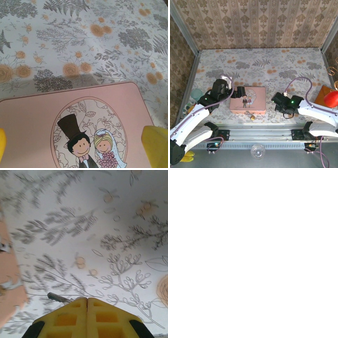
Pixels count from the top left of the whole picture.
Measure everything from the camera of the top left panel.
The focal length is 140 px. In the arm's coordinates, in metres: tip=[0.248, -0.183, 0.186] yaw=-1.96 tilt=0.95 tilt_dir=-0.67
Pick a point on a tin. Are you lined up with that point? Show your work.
Tin: pixel (27, 119)
Going straight down, the gripper lands at: (47, 141)
Offset right in the picture ≈ -0.026 m
Offset up in the picture ≈ 0.025 m
Picture right, in the arm's axes = (cos(yaw), sin(yaw)) = (cos(-1.96), sin(-1.96)) = (-0.379, -0.925)
Picture up, in the arm's axes = (-sin(yaw), cos(yaw)) = (0.925, -0.379)
Move = offset right * picture right + offset up * picture up = -0.026 * (-0.379, -0.925) + 0.025 * (0.925, -0.379) = (0.033, 0.015) m
Goal = tip + move = (0.248, -0.183) + (0.033, 0.015) = (0.281, -0.168) m
Distance to move = sqrt(0.033^2 + 0.015^2) = 0.036 m
Lined up (within 0.02 m)? 0.036 >= 0.02, so no
